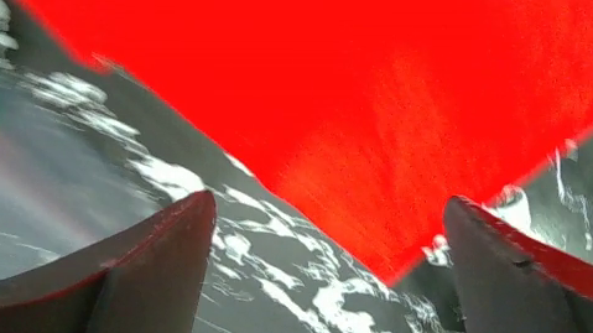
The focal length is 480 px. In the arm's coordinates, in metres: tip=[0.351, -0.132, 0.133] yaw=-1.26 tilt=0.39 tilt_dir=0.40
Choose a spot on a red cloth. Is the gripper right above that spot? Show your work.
Red cloth: at (389, 21)
Going straight down, the gripper lands at: (340, 72)
Error right in the picture ≈ 0.024 m
Error up in the picture ≈ 0.029 m
Picture right, in the arm's axes = (cos(yaw), sin(yaw)) = (cos(-1.26), sin(-1.26)) = (0.306, -0.952)
Picture up, in the arm's axes = (-sin(yaw), cos(yaw)) = (0.952, 0.306)
Move = error right × picture right + error up × picture up = 0.024 × (0.306, -0.952) + 0.029 × (0.952, 0.306) = (0.035, -0.014) m
Target = tip + move = (0.351, -0.132) + (0.035, -0.014) = (0.386, -0.146) m
Length of the move = √(0.035² + (-0.014)²) = 0.038 m
Lined up (within 0.02 m)? 0.038 ≥ 0.02, so no
